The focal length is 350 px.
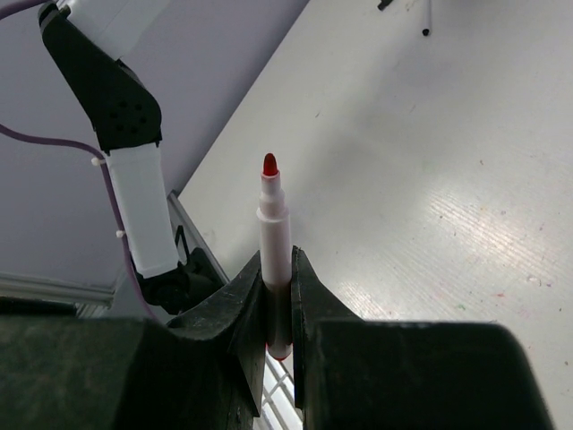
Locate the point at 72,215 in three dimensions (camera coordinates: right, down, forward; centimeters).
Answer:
(-44.7, 0.4, 70.5)

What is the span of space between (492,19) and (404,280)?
0.35 m

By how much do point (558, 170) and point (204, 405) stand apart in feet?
1.37

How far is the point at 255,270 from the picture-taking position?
4.49 inches

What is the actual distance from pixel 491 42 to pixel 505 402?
1.713 ft

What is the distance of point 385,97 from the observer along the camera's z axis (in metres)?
0.51

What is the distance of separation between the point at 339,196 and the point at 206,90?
396 millimetres

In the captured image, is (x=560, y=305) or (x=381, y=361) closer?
(x=381, y=361)

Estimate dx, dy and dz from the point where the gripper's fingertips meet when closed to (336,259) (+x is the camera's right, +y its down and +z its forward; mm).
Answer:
(63, 44, 331)

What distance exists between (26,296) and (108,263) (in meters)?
0.16

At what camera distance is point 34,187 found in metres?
0.64

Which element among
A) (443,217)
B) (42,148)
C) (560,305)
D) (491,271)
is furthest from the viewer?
(42,148)

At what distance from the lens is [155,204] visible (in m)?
0.42

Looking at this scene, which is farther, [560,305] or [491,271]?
[491,271]

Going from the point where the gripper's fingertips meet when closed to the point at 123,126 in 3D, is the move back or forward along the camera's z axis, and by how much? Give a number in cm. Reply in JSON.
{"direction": "forward", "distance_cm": 19.7}

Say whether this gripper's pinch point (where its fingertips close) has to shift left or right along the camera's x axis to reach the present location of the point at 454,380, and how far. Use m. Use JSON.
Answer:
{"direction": "right", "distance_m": 0.019}

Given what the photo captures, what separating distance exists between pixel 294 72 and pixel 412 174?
0.34 metres

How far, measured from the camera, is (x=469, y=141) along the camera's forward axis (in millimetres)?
417

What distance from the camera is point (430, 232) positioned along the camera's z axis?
1.355 feet

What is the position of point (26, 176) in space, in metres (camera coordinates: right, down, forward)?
(-0.476, -0.066, 0.622)

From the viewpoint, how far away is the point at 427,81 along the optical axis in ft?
1.57

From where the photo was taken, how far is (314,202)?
536mm

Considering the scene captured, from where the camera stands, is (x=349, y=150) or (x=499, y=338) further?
(x=349, y=150)

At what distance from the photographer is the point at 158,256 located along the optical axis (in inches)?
18.39

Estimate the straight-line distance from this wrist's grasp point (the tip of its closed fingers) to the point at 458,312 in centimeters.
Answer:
29.5

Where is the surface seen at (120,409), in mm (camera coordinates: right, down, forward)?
(-15, 17, 29)

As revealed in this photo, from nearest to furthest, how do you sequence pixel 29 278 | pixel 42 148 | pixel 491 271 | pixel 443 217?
pixel 491 271 < pixel 443 217 < pixel 42 148 < pixel 29 278
